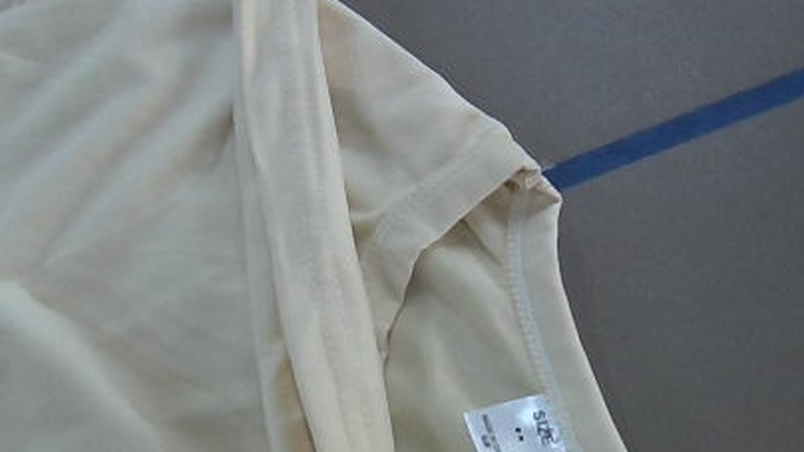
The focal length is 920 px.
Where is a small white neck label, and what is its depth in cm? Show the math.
Position in the image: (516, 433)
Edges: (475, 444), (556, 424)
Apparent size = sqrt((556 - 475)^2 + (444 - 424)^2) = 83 px
Actual size ≈ 2.4 cm
Depth = focal length * actual size / apparent size = 920 * 2.4 / 83 = 26.6 cm
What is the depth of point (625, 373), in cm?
27.3
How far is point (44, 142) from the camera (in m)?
0.341
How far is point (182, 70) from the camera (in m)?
0.331
